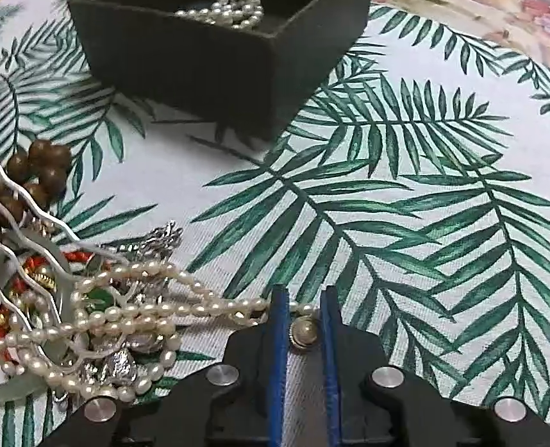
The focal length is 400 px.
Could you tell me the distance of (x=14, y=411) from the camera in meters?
0.11

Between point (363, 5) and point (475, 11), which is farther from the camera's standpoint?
point (475, 11)

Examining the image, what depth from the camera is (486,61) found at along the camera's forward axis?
0.22 metres

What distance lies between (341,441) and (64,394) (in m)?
0.10

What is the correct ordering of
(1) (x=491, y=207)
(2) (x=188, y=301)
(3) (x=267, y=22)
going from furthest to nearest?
(3) (x=267, y=22) > (1) (x=491, y=207) > (2) (x=188, y=301)

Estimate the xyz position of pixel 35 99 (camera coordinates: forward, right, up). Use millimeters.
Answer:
(204, -150, 74)

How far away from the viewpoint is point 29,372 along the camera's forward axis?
0.11 meters

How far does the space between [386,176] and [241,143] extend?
0.07 m

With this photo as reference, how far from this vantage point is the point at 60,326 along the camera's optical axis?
0.11 m

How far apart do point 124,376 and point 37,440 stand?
0.05 meters

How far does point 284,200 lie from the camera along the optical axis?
16.0cm

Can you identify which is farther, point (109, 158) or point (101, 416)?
point (109, 158)

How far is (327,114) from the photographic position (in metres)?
0.19

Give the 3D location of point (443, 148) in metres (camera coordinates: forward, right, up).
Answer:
(0.175, 0.080, 0.036)

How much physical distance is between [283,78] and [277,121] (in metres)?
0.02

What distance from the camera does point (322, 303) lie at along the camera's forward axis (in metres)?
0.11

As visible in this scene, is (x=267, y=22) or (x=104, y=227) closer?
(x=104, y=227)

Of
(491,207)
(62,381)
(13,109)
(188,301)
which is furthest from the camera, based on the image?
(13,109)

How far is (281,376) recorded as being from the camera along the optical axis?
0.09 meters

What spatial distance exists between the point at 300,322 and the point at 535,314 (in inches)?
3.66

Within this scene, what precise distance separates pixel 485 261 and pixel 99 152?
0.18 metres

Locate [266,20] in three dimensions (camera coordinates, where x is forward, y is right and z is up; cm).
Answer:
(24.0, -0.8, 13.5)

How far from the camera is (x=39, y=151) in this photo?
164 mm
